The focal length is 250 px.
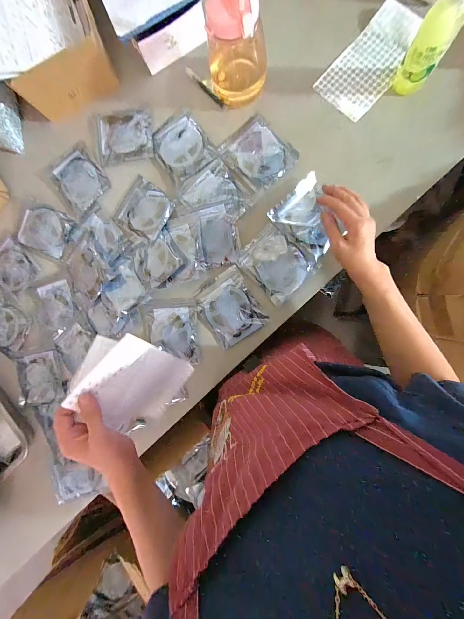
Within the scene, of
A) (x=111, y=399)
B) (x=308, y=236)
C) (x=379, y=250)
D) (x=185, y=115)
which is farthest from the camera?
(x=379, y=250)

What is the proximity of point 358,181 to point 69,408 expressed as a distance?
70.1 cm

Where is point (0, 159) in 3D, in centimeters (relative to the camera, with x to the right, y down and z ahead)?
(-59.3, -38.4, 62.8)

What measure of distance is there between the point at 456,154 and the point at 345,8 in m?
0.413

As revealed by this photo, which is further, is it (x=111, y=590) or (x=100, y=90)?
(x=111, y=590)

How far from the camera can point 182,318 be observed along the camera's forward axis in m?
0.562

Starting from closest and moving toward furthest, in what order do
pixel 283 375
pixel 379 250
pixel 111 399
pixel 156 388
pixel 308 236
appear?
pixel 283 375 → pixel 111 399 → pixel 156 388 → pixel 308 236 → pixel 379 250

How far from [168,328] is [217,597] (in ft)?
1.428

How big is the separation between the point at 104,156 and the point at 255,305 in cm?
51.7

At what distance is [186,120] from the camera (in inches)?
22.37

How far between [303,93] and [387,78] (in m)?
0.172

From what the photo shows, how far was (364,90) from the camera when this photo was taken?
52.7 cm

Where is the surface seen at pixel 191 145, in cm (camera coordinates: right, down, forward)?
(-9.4, -37.7, 56.4)

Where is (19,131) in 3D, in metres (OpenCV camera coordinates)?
(-0.541, -0.453, 0.624)

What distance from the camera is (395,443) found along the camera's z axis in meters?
0.187

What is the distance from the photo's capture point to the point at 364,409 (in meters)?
0.214

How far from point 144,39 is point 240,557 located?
0.883 meters

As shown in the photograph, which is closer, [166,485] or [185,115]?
[185,115]

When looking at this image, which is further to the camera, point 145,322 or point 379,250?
point 379,250

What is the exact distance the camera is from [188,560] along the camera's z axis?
21.7 centimetres

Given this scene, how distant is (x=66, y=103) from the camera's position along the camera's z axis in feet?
1.950

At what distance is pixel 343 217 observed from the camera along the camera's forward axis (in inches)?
15.26

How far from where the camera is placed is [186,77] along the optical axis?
1.888ft
